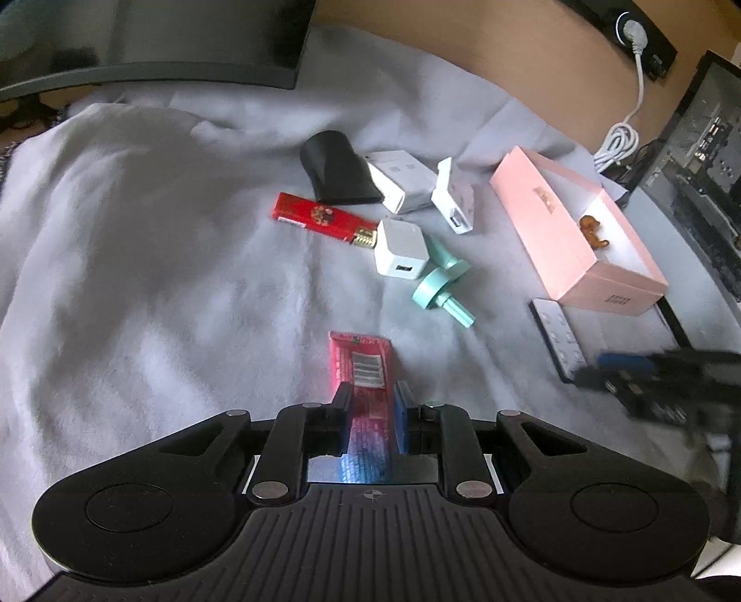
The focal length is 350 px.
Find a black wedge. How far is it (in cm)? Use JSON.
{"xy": [337, 168], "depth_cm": 26.9}
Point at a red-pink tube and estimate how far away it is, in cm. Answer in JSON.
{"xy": [364, 370], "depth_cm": 19.0}
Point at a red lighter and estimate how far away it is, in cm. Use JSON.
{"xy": [320, 215], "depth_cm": 24.9}
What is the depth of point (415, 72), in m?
0.316
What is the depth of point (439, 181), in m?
0.305
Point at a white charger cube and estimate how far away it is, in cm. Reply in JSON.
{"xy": [400, 247], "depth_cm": 24.8}
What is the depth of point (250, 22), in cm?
19.3
